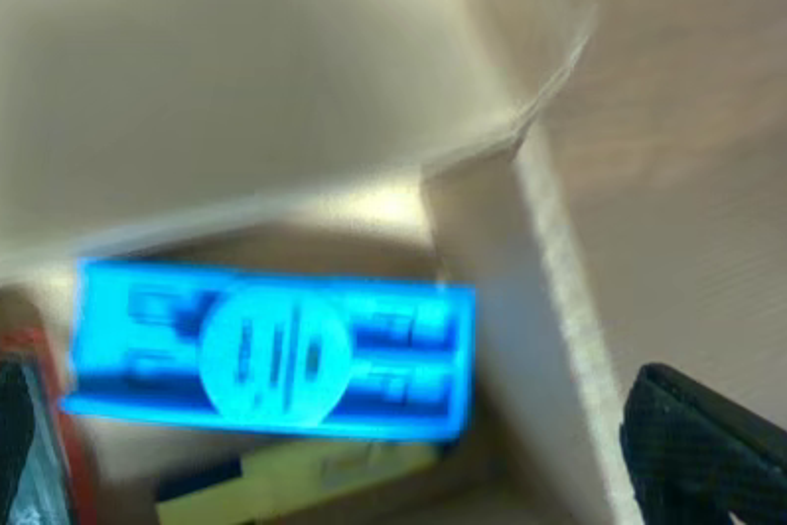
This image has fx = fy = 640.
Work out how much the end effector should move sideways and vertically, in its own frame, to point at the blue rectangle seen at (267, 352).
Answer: 1.9 cm left, 8.7 cm down.
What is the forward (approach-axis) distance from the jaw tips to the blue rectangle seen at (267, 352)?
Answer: 10.6 cm.
